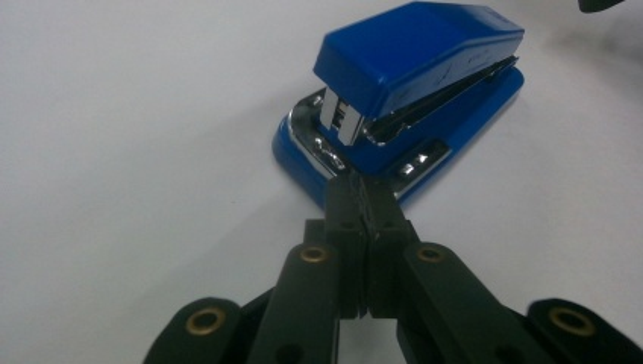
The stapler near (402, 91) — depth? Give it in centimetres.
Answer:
That's 8.8 centimeters.
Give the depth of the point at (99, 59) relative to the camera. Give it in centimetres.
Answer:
Estimated at 14.3 centimeters.
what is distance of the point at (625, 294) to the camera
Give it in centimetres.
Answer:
Roughly 11.5 centimeters.
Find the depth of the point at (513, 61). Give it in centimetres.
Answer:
15.6 centimeters.
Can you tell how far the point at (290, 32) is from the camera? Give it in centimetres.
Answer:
Looks like 17.4 centimeters.
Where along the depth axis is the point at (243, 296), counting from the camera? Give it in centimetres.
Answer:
I'd estimate 9.7 centimeters.
